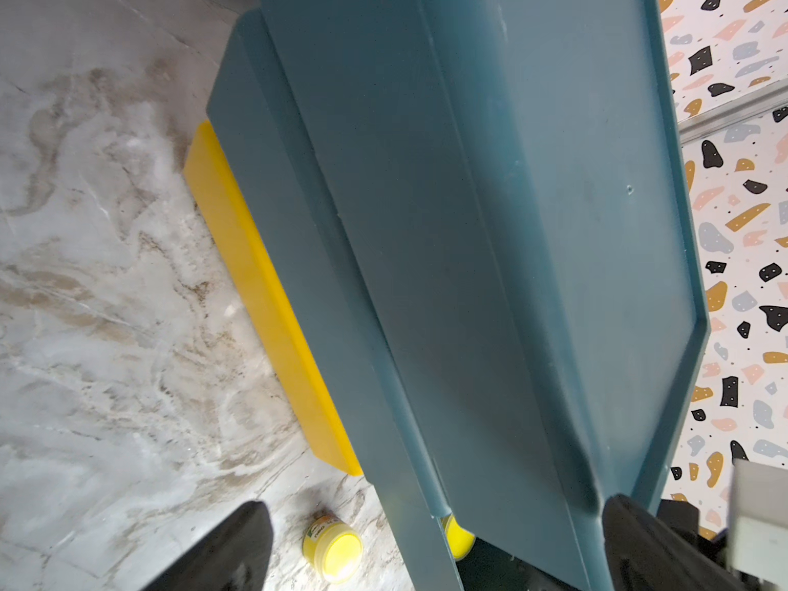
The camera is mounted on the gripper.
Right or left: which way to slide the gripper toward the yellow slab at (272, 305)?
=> left
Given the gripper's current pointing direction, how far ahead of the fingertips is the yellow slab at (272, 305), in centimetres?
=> 11.9 cm
